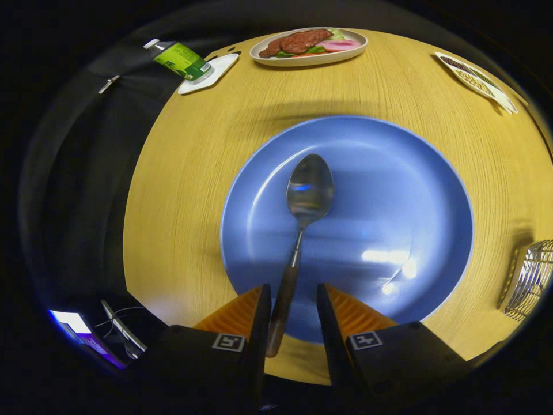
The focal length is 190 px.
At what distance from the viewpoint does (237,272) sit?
15.3 cm

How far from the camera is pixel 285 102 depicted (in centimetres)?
19.5

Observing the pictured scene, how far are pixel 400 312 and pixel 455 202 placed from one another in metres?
0.111

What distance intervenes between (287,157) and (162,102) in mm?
759

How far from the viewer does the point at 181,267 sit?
21.4 cm

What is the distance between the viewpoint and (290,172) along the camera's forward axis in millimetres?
165

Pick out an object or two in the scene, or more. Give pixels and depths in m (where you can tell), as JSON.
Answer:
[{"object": "round wooden table", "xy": [192, 173], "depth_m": 0.228}, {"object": "green-labelled bottle", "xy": [180, 59]}, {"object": "blue plate", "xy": [411, 190], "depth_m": 0.125}, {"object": "wire cutlery holder", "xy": [534, 277]}, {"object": "small white tray", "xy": [220, 69]}]

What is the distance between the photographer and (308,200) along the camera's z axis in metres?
0.143

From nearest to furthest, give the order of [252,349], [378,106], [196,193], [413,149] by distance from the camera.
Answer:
[252,349] → [413,149] → [378,106] → [196,193]

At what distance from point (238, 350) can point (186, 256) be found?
0.186 metres

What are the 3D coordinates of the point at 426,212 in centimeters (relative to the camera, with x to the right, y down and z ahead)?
(12.0, 0.3, 11.7)

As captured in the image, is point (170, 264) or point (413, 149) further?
point (170, 264)

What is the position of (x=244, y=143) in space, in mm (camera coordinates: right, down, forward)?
(-38, -83, 203)

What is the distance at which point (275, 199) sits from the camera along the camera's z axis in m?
0.167

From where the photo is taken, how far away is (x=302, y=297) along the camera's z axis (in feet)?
0.471

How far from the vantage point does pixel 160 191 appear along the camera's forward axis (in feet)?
0.832

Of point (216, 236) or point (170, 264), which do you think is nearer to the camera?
point (216, 236)

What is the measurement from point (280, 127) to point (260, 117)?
3.6 cm
